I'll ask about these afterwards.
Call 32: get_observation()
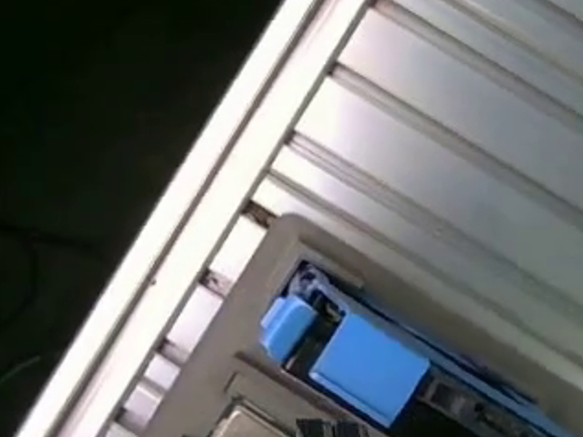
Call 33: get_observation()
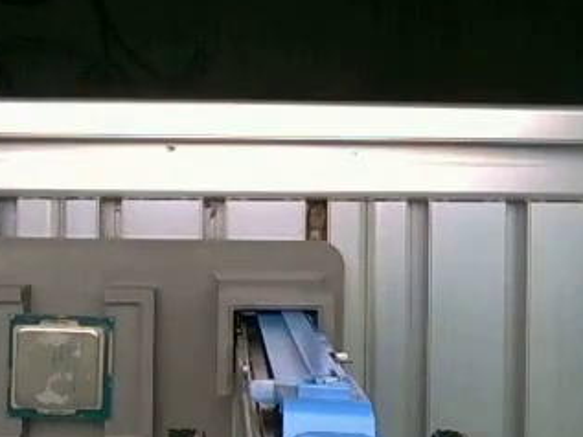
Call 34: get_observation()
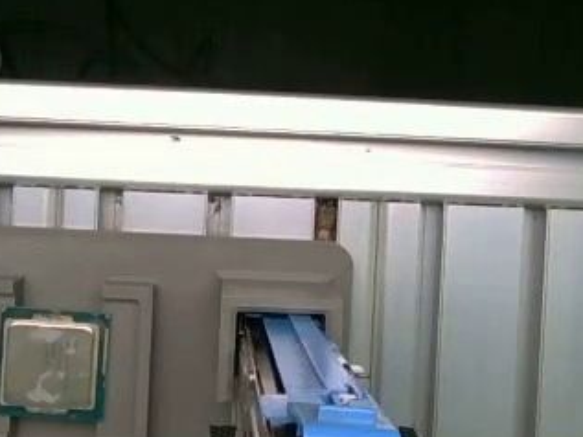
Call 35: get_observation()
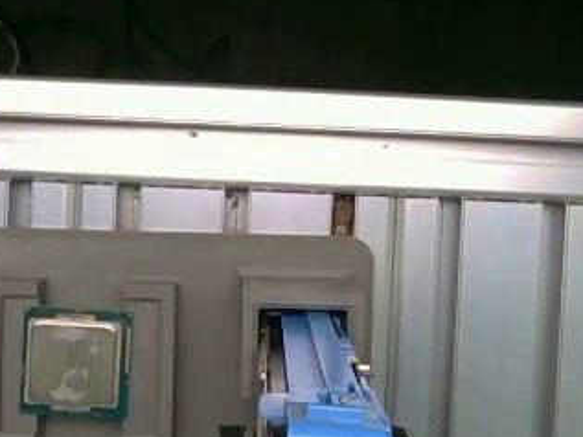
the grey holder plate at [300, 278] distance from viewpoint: 0.255 m
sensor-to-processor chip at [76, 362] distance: 0.252 m
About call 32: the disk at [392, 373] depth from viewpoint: 0.197 m
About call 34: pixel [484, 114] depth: 0.272 m
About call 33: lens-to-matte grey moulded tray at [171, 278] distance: 0.274 m
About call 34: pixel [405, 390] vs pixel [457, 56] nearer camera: pixel [405, 390]
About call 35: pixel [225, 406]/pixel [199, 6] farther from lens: pixel [199, 6]
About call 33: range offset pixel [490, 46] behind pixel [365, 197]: 0.837 m
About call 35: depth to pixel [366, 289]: 0.268 m
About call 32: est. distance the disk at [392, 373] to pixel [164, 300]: 0.183 m
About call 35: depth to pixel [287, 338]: 0.199 m
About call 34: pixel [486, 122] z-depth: 0.273 m
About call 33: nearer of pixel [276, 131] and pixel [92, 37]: pixel [276, 131]
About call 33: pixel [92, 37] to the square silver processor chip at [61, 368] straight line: 0.907 m
